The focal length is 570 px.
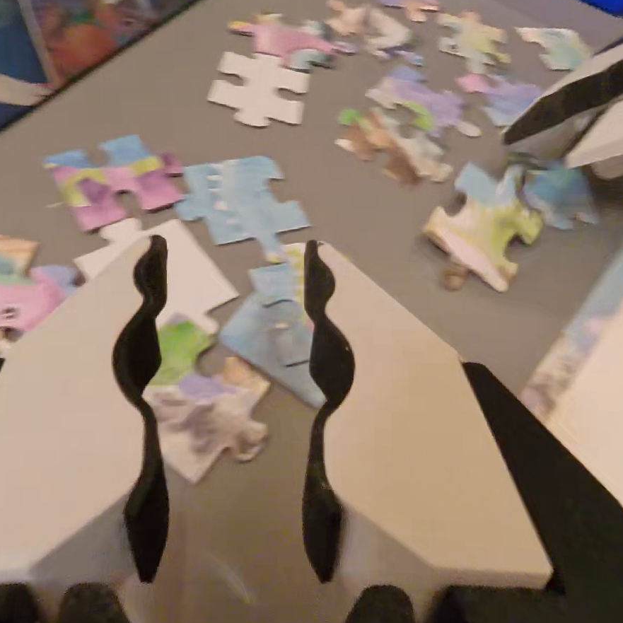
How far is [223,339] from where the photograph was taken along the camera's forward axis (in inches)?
8.43

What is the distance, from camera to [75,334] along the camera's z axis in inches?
3.72

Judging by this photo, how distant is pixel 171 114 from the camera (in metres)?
0.274

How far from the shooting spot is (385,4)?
386mm

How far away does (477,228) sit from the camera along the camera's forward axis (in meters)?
0.287

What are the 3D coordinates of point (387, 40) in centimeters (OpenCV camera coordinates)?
(4.4, -17.1, 36.1)

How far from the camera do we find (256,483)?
0.189m

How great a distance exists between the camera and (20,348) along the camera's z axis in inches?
3.53

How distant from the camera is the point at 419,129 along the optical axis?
31.8 centimetres

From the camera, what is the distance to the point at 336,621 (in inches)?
6.85
